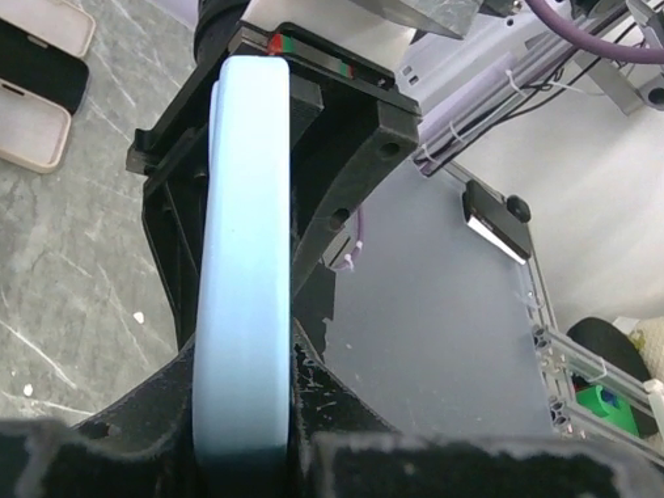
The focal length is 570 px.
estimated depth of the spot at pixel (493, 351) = 77.6 cm
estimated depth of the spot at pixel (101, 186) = 49.6 cm
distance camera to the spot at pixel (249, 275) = 7.6 cm
